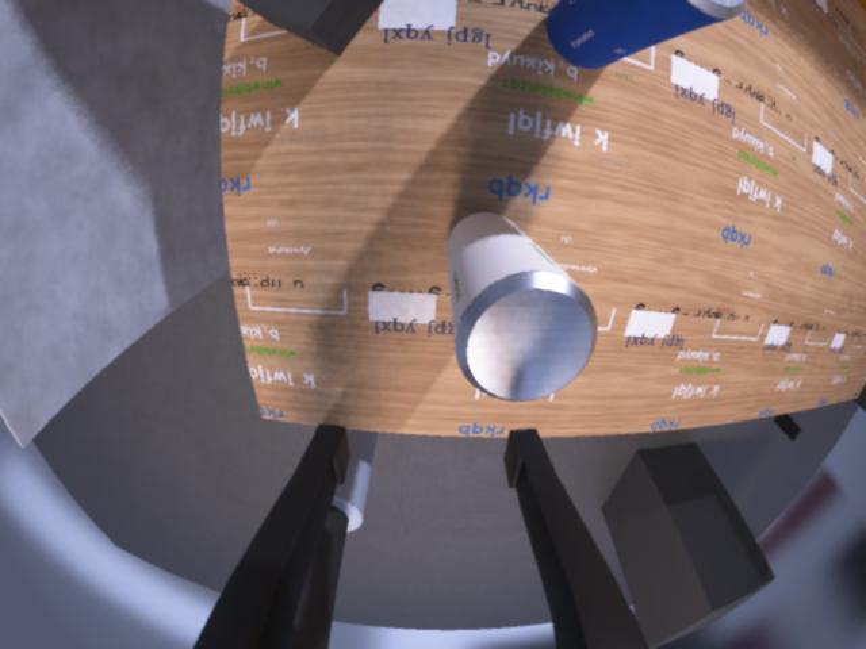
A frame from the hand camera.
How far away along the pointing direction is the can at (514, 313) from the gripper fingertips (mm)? 15
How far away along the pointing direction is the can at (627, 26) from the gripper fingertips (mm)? 62
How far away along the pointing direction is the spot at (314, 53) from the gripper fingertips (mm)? 148
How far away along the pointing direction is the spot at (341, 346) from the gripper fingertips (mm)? 151
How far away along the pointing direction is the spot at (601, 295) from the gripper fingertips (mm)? 149
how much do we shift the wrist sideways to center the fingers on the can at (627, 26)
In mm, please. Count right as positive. 89
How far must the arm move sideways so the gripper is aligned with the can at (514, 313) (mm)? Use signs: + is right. 28
